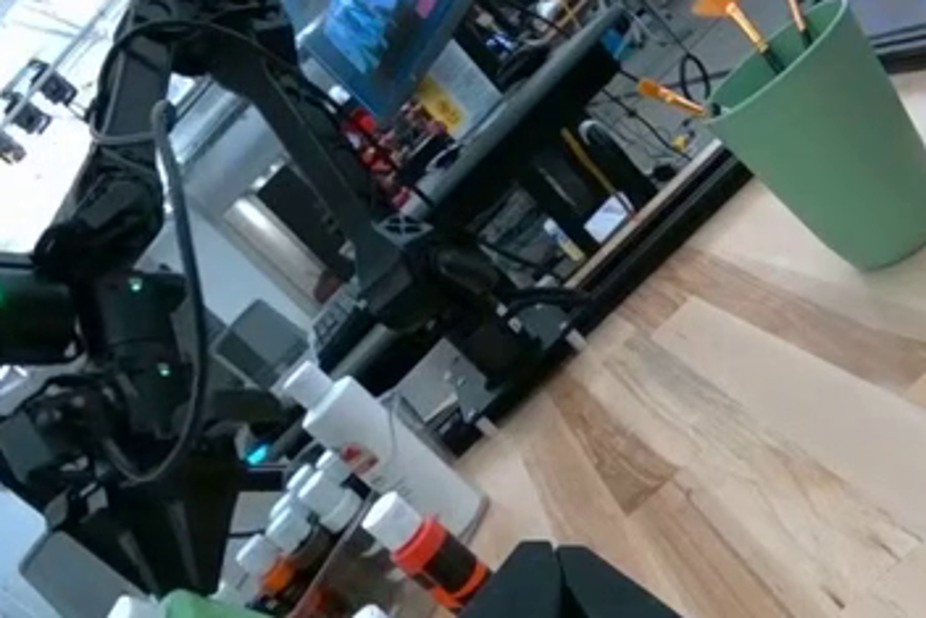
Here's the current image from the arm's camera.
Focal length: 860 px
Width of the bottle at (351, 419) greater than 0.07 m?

No.

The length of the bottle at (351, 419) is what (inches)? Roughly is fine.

7 in.

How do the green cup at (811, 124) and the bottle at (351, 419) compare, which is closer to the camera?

The green cup.

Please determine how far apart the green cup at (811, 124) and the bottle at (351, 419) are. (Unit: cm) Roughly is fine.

34 cm.

